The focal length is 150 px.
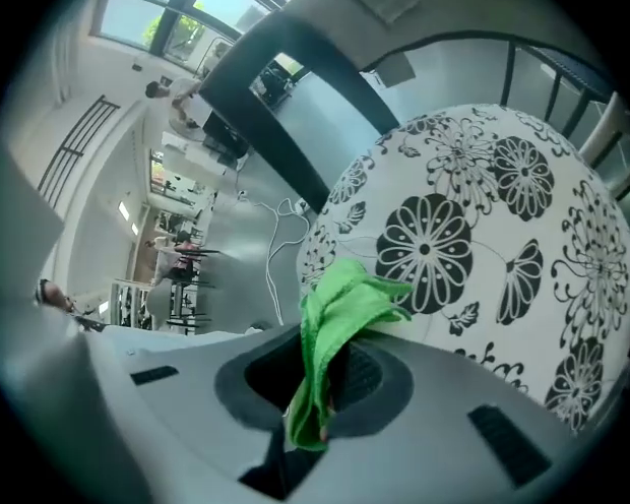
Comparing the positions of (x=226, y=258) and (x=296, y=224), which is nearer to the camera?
(x=296, y=224)

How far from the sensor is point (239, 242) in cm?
145.2

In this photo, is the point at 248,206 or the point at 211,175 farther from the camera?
the point at 211,175

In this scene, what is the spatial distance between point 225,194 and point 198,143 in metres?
1.459

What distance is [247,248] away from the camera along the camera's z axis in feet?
4.307

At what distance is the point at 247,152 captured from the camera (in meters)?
2.015

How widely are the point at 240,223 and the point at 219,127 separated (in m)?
1.366

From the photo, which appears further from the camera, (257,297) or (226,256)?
(226,256)

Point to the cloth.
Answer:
[343,317]

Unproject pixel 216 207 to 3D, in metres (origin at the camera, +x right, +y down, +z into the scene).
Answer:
(-1.814, -0.812, 2.505)

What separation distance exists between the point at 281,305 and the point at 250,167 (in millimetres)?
1841

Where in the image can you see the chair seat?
(481, 236)

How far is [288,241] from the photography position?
96.1 centimetres

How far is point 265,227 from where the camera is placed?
1.180m

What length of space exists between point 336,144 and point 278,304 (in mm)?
1107

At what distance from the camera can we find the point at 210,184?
347.4 cm

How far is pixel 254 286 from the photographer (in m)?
1.111

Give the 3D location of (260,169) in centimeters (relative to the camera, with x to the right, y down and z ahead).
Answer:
(-61.8, -93.9, 156.4)

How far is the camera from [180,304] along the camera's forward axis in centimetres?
145.3
